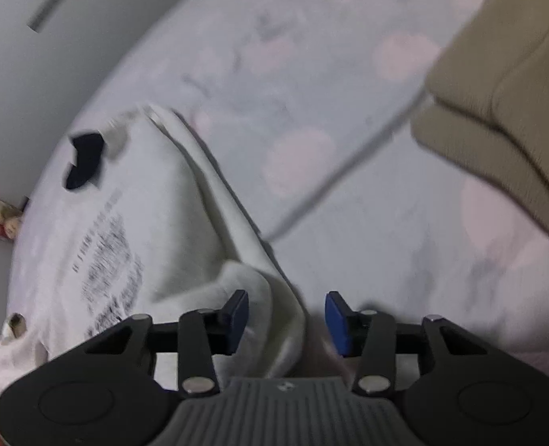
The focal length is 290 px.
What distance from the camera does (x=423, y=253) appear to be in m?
0.152

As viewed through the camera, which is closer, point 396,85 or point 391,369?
point 391,369

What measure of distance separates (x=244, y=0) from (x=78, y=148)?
41.0 cm

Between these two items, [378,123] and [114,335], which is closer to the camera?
[114,335]

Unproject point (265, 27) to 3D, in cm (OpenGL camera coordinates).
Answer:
(-1.5, 27.3, -34.8)

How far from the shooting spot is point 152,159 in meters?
0.346

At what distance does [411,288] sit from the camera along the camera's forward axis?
0.496ft

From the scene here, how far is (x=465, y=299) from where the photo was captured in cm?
13.6

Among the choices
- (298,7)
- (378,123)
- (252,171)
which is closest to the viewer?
(378,123)

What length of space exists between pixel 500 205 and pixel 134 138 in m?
0.469

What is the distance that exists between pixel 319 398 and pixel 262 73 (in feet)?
1.045

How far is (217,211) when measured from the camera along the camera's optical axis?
24.6 cm

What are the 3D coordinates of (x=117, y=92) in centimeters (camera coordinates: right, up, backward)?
(-42.6, 35.1, -66.3)

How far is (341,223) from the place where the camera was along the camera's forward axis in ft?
0.606

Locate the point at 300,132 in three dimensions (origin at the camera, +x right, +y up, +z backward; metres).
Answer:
(0.021, 0.074, -0.232)

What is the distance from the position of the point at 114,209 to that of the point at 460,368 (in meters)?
0.413

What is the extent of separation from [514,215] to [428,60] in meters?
0.142

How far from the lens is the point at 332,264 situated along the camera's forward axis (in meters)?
0.178

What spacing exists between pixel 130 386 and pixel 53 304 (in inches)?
20.75

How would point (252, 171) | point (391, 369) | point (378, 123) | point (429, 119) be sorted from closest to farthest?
point (391, 369) → point (429, 119) → point (378, 123) → point (252, 171)

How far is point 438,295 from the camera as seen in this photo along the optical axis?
14.4 centimetres

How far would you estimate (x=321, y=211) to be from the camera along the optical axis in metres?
0.195
